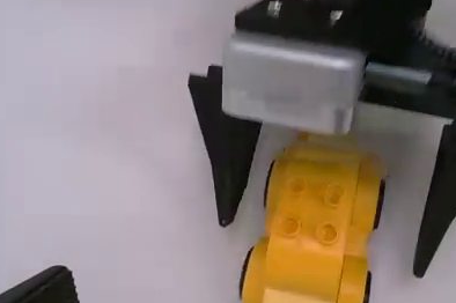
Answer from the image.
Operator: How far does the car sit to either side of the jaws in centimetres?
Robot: right: 0.5 centimeters
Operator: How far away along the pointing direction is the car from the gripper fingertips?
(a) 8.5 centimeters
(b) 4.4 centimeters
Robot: (a) 8.5 centimeters
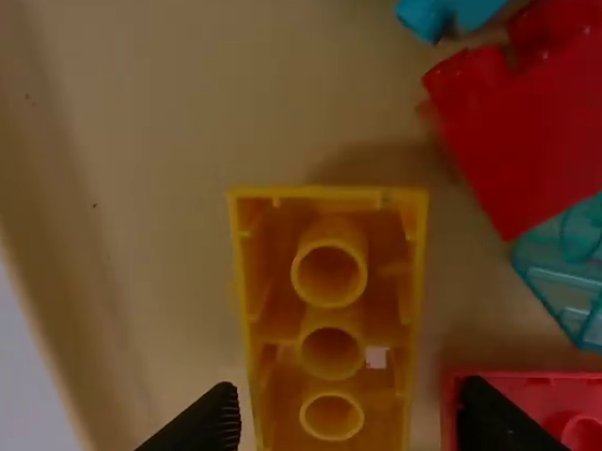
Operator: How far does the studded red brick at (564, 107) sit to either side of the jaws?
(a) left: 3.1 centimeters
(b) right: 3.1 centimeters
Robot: (b) right: 3.1 centimeters
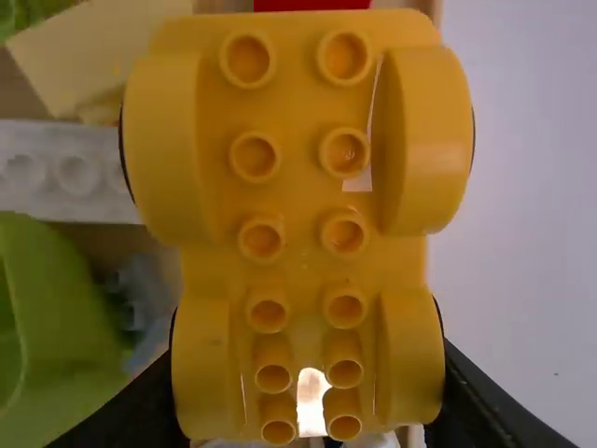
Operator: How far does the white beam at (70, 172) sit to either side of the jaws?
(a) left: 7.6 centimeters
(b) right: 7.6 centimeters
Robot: (a) left: 7.6 centimeters
